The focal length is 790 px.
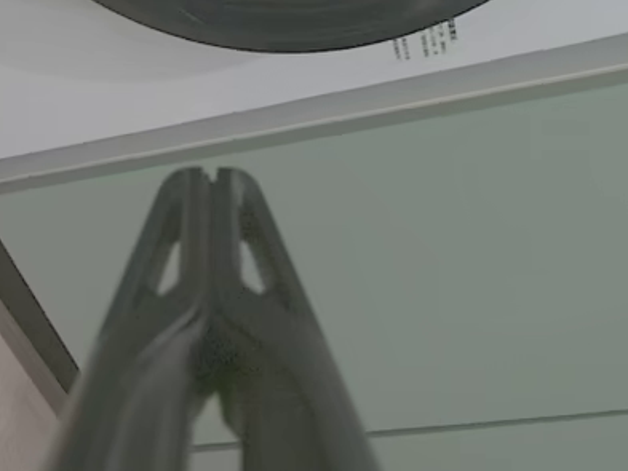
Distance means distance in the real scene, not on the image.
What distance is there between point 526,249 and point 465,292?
2.86 inches

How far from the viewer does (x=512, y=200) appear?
2.160ft

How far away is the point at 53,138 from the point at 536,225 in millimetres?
409

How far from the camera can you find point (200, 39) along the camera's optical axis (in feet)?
1.685

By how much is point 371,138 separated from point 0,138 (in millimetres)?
310

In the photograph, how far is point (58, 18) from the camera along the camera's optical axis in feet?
1.816

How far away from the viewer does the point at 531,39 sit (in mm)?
546

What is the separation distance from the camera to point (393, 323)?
2.534ft

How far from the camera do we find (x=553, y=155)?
62.5 cm

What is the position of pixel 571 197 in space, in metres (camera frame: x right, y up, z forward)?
(0.205, 0.032, 0.653)

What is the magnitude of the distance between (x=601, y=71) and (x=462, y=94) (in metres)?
0.099

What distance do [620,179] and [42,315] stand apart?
58.3 centimetres

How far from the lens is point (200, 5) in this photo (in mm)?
499

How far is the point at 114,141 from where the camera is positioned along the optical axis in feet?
2.202

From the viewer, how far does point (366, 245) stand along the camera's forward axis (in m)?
0.702

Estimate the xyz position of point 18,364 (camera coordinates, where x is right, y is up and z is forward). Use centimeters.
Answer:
(-33.6, -14.8, 89.3)

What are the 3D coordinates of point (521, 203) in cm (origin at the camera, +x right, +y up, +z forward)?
(16.8, 2.7, 66.0)

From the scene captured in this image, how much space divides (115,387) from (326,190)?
0.590 metres
